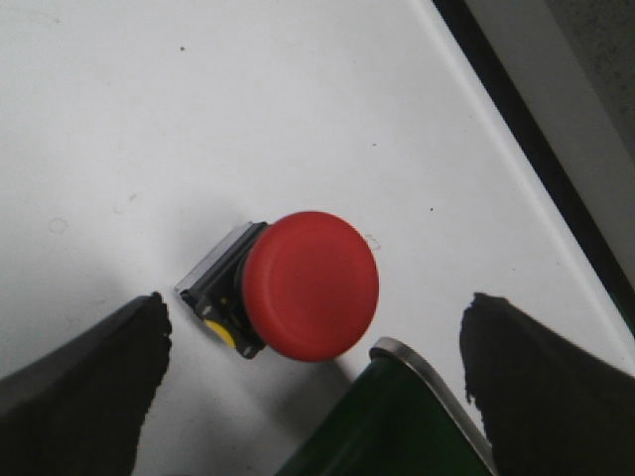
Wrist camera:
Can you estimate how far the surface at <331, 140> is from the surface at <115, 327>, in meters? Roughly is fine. 0.15 m
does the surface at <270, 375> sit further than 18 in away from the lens no
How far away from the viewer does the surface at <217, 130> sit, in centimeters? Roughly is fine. 20 cm
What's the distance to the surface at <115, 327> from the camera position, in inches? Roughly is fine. 4 in
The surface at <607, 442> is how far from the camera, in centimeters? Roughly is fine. 7 cm
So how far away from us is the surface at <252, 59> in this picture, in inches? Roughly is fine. 8 in
